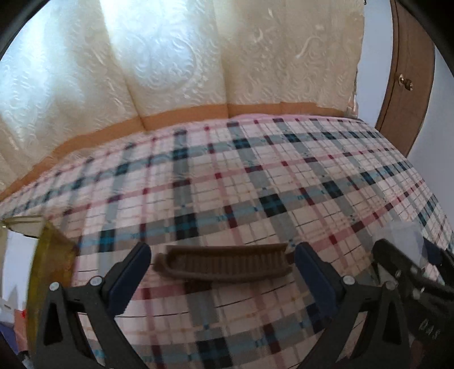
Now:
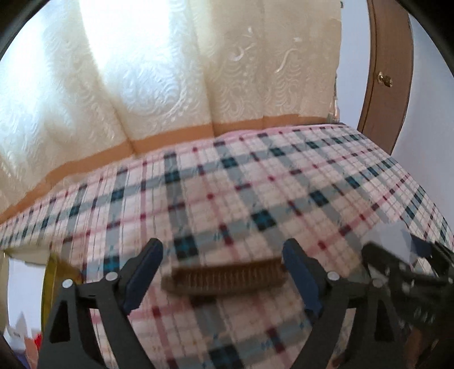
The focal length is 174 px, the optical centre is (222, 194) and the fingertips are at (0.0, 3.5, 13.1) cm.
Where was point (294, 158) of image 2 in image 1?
[310, 146]
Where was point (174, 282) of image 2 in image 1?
[168, 263]
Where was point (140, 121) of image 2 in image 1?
[152, 96]
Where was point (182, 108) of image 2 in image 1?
[196, 85]
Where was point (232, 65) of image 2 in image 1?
[251, 47]
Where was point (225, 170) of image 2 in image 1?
[236, 150]
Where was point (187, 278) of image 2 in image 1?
[183, 260]
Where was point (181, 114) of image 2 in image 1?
[195, 92]
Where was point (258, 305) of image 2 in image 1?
[257, 296]
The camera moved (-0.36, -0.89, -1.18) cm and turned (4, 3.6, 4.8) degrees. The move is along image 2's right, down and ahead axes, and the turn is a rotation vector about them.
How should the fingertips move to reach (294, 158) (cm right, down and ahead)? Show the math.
Same point in image 1: (310, 146)
Lens distortion: too large to triangulate
Depth ≈ 25.1 cm
Right of the camera ≈ 11.4 cm
Down from the camera ≈ -5.5 cm
Offset = (right, down, depth) − fingertips = (11.4, -5.5, 25.1) − (0.0, 3.5, 13.1) = (11.4, -9.0, 12.0) cm
Is that point where the fingertips would close? no
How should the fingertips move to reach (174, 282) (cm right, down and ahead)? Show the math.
Same point in image 1: (168, 263)
Lens distortion: too large to triangulate
Depth ≈ 12.1 cm
Right of the camera ≈ -3.8 cm
Down from the camera ≈ 7.0 cm
Offset = (right, down, depth) − fingertips = (-3.8, 7.0, 12.1) − (0.0, 3.5, 13.1) = (-3.8, 3.5, -1.0) cm
Is that point where the fingertips would close? no
